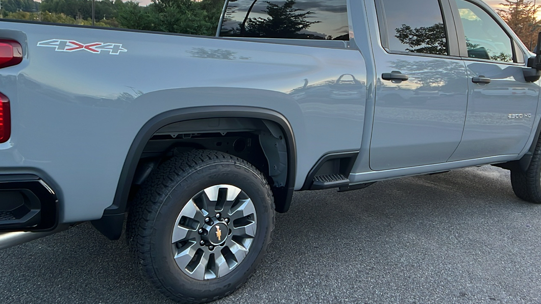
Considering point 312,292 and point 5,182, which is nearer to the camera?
point 5,182

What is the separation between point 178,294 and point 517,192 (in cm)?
369

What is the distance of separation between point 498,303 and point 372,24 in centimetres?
187

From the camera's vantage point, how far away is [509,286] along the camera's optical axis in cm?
314

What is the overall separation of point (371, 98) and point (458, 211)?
1971 millimetres

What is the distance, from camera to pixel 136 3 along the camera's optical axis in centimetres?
2134

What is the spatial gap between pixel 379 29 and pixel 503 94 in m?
1.45

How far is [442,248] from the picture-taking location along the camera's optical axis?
12.0ft

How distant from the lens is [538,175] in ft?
15.3

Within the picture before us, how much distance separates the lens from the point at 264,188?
278 centimetres

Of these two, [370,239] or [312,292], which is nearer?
[312,292]

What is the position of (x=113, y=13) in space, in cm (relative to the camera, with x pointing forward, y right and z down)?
(2652, -871, -766)

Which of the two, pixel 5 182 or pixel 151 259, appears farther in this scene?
pixel 151 259

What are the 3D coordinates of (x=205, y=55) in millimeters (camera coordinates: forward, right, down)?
(2454, -331, -488)

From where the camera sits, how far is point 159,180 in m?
2.50

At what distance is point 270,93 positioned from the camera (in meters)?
2.69

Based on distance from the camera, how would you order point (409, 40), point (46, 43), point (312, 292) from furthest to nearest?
point (409, 40)
point (312, 292)
point (46, 43)

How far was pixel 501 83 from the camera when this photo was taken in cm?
402

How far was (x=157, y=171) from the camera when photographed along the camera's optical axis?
2.58m

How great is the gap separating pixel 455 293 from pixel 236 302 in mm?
1319

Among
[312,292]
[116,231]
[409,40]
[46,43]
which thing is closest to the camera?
[46,43]

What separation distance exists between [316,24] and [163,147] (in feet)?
4.84

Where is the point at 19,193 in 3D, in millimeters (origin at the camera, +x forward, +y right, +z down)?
(2117, -1103, 180)
